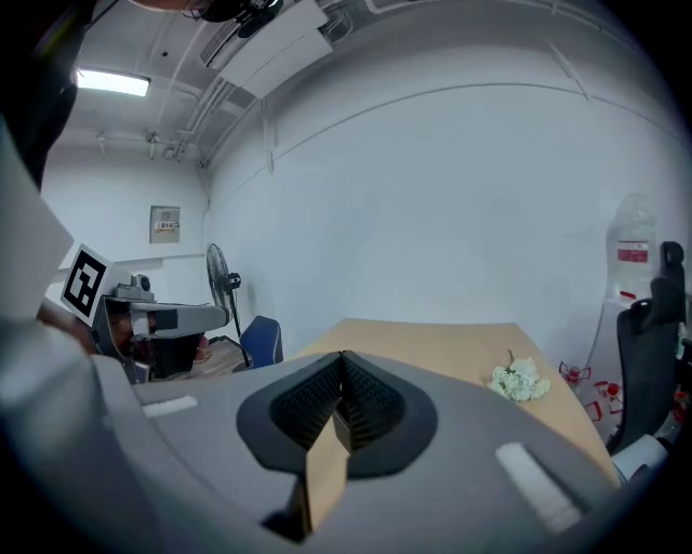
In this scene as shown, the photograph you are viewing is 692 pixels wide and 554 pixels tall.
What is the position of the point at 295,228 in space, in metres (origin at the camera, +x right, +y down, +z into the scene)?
(-0.370, -0.340, 1.210)

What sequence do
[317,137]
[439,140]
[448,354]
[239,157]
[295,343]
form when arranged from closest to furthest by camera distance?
[448,354]
[439,140]
[317,137]
[295,343]
[239,157]

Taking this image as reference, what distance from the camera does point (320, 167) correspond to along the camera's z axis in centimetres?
104.5

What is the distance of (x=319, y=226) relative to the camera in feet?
3.60

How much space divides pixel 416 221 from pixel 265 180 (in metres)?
1.41

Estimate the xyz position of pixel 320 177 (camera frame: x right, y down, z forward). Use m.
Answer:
(-0.164, -0.669, 1.053)

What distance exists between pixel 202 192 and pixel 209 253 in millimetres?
1791

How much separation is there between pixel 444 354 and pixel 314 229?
1.04 metres

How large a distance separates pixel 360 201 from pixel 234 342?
2738 millimetres

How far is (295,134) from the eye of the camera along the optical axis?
1.14 meters

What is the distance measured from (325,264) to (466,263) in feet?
2.73

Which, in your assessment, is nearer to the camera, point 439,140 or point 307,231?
point 439,140

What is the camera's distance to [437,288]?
77.7 cm

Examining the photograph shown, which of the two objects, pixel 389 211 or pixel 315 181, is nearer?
pixel 389 211

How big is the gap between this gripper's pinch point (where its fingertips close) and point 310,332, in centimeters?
124.7

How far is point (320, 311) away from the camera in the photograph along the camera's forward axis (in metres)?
1.17

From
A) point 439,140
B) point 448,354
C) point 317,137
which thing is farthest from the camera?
point 317,137

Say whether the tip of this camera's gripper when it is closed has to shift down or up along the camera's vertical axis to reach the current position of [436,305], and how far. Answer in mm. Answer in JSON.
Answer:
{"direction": "down", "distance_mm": 120}

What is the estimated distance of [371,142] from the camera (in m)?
0.85

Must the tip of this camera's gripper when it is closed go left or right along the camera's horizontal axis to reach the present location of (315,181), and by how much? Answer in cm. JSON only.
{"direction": "left", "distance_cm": 19.9}

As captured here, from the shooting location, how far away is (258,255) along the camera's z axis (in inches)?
58.88

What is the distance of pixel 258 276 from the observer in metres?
1.53

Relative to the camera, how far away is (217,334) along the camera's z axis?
2.33m

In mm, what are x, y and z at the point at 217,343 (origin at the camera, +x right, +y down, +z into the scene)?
(-2131, 1196, 2242)

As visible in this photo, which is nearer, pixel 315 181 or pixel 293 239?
pixel 315 181

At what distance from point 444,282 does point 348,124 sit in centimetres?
118.3

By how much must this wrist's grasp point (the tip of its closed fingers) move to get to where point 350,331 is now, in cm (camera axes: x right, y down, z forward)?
(4.5, 26.3, 74.4)
